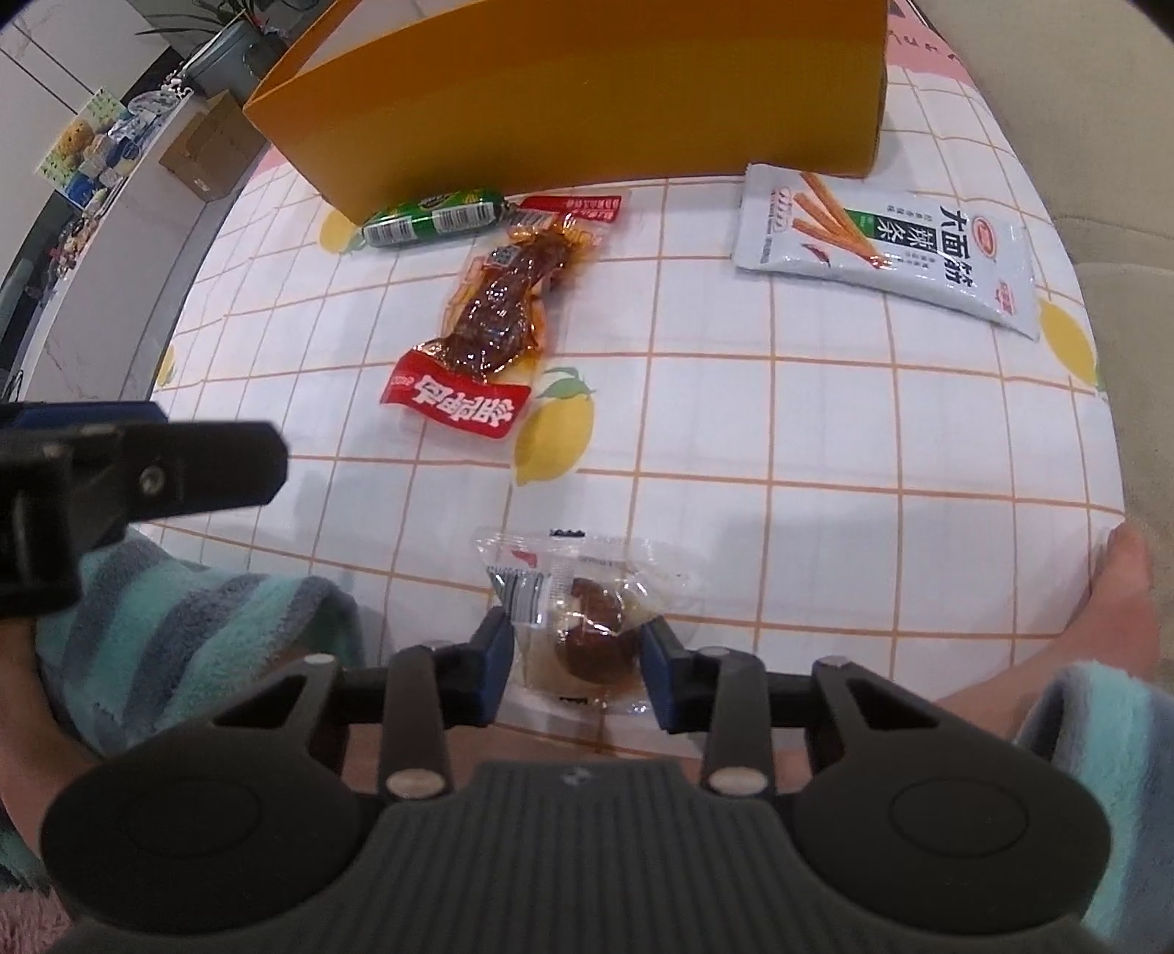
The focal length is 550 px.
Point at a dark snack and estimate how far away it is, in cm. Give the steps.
Location: (596, 650)
Endpoints: (589, 681), (612, 591)
Size in the image = √((612 - 589)² + (681 - 591)²) = 93 px
Actual size ≈ 2.4 cm
Depth = focal length × actual size / size in the image = 550 × 2.4 / 93 = 14.2 cm
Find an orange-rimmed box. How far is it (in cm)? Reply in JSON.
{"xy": [385, 107], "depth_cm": 19.6}
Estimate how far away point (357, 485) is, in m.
0.23
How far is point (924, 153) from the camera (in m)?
0.20
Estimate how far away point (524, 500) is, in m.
0.21
